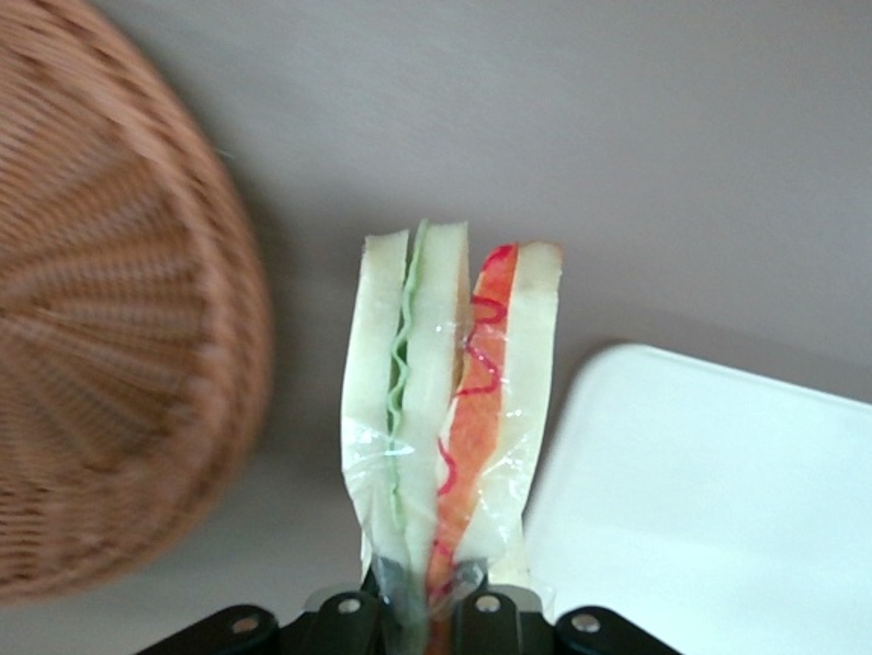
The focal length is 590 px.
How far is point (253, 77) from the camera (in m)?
0.260
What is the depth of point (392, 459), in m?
0.124
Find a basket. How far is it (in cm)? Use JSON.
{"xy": [98, 335], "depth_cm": 28.2}
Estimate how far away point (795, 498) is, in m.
0.384
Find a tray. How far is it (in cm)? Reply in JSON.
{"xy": [765, 531], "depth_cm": 39.0}
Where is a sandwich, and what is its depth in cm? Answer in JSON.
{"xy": [448, 409], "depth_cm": 12.4}
